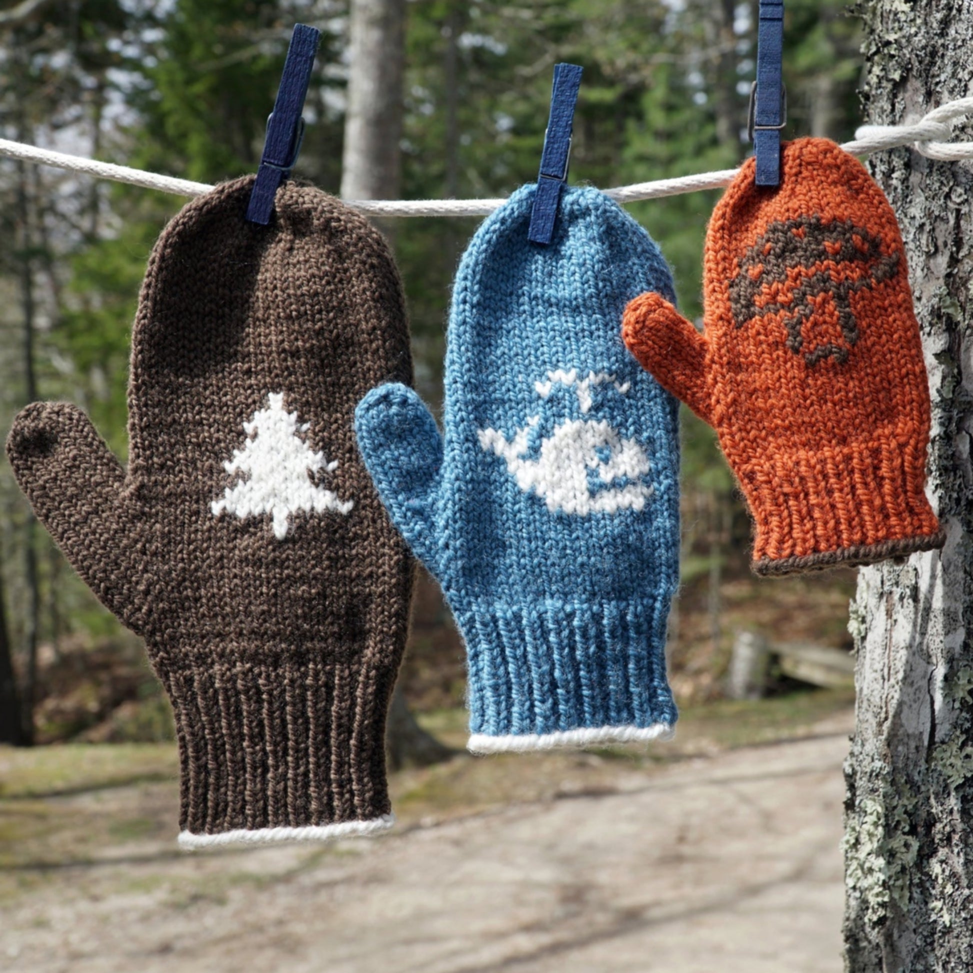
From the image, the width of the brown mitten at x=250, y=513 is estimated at 13.8 cm.
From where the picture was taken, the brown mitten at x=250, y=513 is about 59.3 cm away.
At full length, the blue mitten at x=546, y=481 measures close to 22.3 cm.
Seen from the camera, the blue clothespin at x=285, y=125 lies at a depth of 59.2 cm.
